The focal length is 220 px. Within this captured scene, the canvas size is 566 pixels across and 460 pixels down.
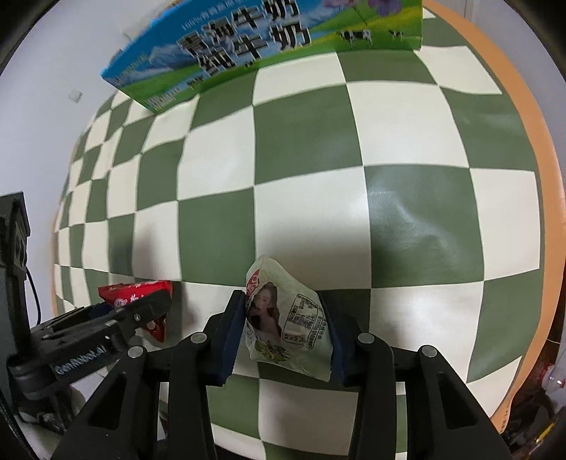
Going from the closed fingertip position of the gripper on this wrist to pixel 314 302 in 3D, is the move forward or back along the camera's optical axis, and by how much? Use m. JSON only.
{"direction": "back", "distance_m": 0.024}

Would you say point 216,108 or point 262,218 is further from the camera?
point 216,108

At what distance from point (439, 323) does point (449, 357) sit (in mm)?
30

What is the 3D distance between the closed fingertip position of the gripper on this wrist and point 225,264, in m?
0.06

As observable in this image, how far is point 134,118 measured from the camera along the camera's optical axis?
23.7 cm

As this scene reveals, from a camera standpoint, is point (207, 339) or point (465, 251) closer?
point (207, 339)

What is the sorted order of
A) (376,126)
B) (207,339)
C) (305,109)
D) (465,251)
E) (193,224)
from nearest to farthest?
(207,339)
(465,251)
(376,126)
(305,109)
(193,224)

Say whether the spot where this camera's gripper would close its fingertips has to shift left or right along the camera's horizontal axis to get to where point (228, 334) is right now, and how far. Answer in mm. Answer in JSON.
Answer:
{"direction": "left", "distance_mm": 23}

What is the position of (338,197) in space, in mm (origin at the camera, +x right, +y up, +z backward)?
(35, 26, -129)

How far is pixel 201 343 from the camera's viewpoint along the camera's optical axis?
74 millimetres

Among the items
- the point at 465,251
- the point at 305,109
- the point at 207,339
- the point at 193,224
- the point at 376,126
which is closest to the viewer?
the point at 207,339

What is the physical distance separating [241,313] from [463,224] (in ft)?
0.45

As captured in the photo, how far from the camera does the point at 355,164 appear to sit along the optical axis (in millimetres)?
126

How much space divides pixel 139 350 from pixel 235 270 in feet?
0.31

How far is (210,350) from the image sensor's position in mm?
73

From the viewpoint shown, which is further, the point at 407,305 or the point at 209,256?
the point at 209,256

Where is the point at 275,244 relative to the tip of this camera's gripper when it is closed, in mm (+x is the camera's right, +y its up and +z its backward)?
(-5, 33, -14)

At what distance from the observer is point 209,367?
0.07 m

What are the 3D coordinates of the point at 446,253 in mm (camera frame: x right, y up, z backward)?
(96, -8, -102)

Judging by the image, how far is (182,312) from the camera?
0.17 metres

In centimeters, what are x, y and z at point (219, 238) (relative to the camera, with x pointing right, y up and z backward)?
(-4.8, 0.1, -16.3)

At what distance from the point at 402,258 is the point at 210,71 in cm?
24.5

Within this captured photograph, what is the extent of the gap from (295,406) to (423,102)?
24.3cm

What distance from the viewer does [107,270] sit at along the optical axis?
0.738ft

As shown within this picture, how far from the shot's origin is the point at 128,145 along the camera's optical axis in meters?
0.23

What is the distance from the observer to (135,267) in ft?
0.66

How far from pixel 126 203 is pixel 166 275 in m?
0.12
